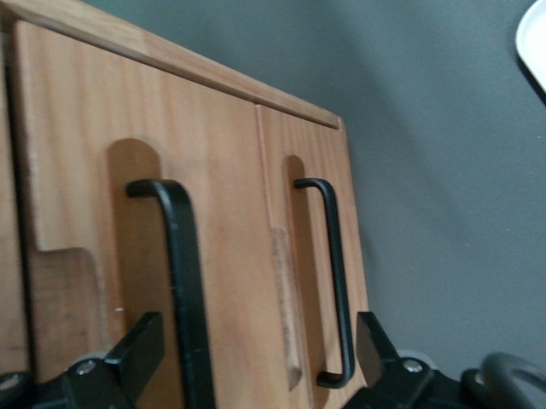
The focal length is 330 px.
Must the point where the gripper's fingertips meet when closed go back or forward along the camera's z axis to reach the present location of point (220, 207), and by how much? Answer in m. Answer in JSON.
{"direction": "forward", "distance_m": 0.032}

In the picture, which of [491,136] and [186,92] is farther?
[491,136]

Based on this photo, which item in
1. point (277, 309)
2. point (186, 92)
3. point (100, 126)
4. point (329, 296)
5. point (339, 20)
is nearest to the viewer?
point (100, 126)

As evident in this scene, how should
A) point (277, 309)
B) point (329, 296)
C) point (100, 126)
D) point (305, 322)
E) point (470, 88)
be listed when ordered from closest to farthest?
point (100, 126) < point (277, 309) < point (305, 322) < point (329, 296) < point (470, 88)

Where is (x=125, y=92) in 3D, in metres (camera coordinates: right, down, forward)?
(-0.068, -0.051, 0.147)

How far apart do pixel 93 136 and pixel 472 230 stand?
12.55 inches

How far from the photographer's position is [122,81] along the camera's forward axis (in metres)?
0.146

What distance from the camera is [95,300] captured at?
128 mm

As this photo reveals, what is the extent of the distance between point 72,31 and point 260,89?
0.122 m

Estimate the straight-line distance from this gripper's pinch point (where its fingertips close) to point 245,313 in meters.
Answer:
0.043

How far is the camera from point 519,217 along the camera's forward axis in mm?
288

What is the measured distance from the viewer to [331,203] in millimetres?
247

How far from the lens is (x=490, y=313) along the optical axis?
0.305 metres

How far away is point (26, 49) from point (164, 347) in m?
0.127

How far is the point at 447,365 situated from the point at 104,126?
0.367 metres

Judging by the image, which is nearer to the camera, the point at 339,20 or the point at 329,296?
the point at 329,296

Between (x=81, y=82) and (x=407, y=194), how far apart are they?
0.990 ft

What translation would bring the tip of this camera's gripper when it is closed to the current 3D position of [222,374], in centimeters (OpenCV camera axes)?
(-2.0, 3.8, 2.1)

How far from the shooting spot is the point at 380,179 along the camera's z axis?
0.356 m

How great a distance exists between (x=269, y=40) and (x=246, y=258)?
13.12 inches

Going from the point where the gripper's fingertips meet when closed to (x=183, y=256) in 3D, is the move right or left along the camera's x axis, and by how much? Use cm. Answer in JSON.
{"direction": "left", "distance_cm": 2.7}

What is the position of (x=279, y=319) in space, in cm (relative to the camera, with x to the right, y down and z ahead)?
(0.2, 7.7, 22.2)

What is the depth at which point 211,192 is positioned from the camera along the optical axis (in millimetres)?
183

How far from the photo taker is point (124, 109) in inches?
5.73

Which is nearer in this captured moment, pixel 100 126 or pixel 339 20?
pixel 100 126

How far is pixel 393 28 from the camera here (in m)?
0.339

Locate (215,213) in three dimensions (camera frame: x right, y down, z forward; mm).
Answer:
(-34, 5, 184)
